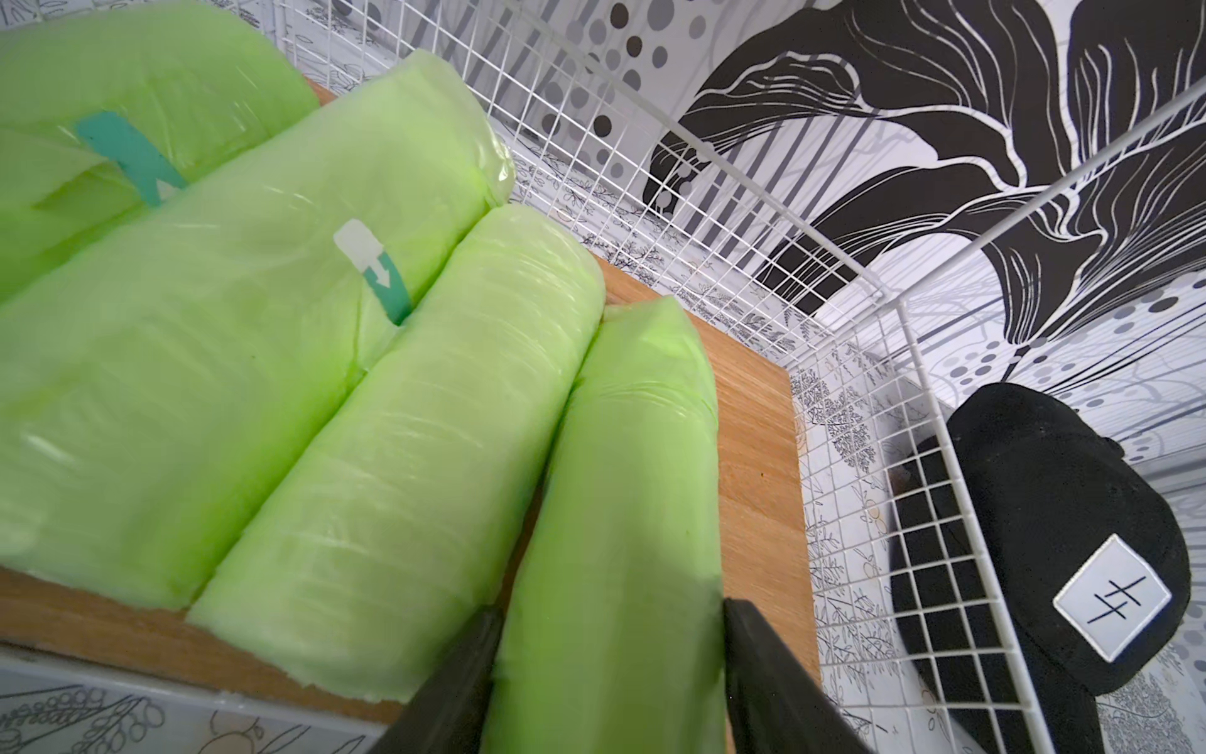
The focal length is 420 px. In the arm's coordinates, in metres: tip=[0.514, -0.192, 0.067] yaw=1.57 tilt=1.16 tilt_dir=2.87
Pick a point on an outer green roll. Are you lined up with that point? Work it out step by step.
Outer green roll: pixel (366, 561)
Going straight down, the gripper lands at: (611, 619)
Gap right in the picture ≈ -0.051 m
Gap up in the picture ≈ 0.006 m
Picture right, in the arm's axes = (cos(yaw), sin(yaw)) = (cos(1.57), sin(1.57)) = (0.001, 1.000)
Picture up, in the arm's axes = (-sin(yaw), cos(yaw)) = (-1.000, 0.001)
Move = gap right * picture right + gap up * picture up = -0.051 * (0.001, 1.000) + 0.006 * (-1.000, 0.001) = (-0.006, -0.051) m
Target = tip + move = (0.514, -0.192) + (-0.006, -0.051) = (0.508, -0.243) m
Distance to move = sqrt((-0.006)^2 + (-0.051)^2) = 0.051 m
Lined up (within 0.02 m)? 0.051 >= 0.02, so no
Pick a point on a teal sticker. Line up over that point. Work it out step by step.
Teal sticker: pixel (148, 166)
Going straight down, the gripper lands at: (611, 619)
Gap right in the picture ≈ -0.116 m
Gap up in the picture ≈ 0.077 m
Picture right, in the arm's axes = (cos(yaw), sin(yaw)) = (cos(1.57), sin(1.57)) = (0.001, 1.000)
Picture up, in the arm's axes = (-sin(yaw), cos(yaw)) = (-1.000, 0.001)
Move = gap right * picture right + gap up * picture up = -0.116 * (0.001, 1.000) + 0.077 * (-1.000, 0.001) = (-0.077, -0.116) m
Target = tip + move = (0.514, -0.192) + (-0.077, -0.116) = (0.437, -0.308) m
Distance to move = sqrt((-0.077)^2 + (-0.116)^2) = 0.139 m
Lined up before the move (within 0.02 m)? 0.139 >= 0.02, so no
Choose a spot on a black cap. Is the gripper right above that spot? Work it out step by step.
Black cap: pixel (1082, 532)
Going straight down, the gripper lands at: (611, 619)
Gap right in the picture ≈ 0.284 m
Gap up in the picture ≈ 0.054 m
Picture right, in the arm's axes = (cos(yaw), sin(yaw)) = (cos(1.57), sin(1.57)) = (0.001, 1.000)
Picture up, in the arm's axes = (-sin(yaw), cos(yaw)) = (-1.000, 0.001)
Move = gap right * picture right + gap up * picture up = 0.284 * (0.001, 1.000) + 0.054 * (-1.000, 0.001) = (-0.054, 0.284) m
Target = tip + move = (0.514, -0.192) + (-0.054, 0.284) = (0.460, 0.092) m
Distance to move = sqrt((-0.054)^2 + 0.284^2) = 0.289 m
Lined up (within 0.02 m)? 0.289 >= 0.02, so no
